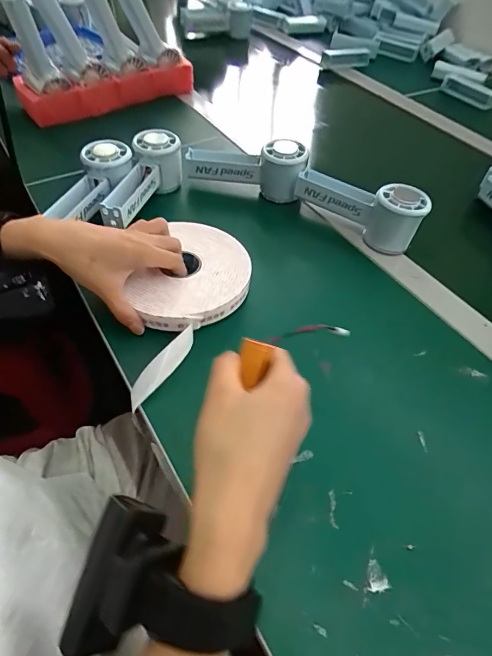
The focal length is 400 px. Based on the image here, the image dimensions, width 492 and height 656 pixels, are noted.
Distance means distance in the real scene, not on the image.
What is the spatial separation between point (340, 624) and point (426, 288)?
332 mm

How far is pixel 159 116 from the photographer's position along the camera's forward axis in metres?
0.661

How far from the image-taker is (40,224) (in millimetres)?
330

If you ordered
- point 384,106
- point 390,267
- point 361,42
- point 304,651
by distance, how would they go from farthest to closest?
point 361,42
point 384,106
point 390,267
point 304,651

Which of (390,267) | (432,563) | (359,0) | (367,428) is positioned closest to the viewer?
(432,563)

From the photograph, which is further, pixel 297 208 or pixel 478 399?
pixel 297 208

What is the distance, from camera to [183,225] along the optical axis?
17.61 inches

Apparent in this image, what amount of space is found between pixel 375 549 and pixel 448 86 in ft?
2.845

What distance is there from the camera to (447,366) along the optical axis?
0.370 meters

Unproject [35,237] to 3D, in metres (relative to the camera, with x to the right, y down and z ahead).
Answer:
(-0.172, -0.074, 0.324)

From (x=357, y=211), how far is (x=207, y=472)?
0.372 m

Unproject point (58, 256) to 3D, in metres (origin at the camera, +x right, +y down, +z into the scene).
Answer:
(-0.155, -0.059, 0.327)

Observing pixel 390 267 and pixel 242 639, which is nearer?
pixel 242 639

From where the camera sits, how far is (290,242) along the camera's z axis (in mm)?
471

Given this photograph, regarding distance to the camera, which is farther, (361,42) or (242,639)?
(361,42)

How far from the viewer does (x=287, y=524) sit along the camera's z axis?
0.273 metres

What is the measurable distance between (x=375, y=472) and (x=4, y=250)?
34.4cm

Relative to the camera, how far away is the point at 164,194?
0.519 meters

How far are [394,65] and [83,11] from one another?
67.6cm

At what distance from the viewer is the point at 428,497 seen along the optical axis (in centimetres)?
29.7

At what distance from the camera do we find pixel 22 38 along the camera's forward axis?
1.758 feet

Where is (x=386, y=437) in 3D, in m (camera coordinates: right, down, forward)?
(0.114, 0.090, 0.329)

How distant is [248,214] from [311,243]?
93mm
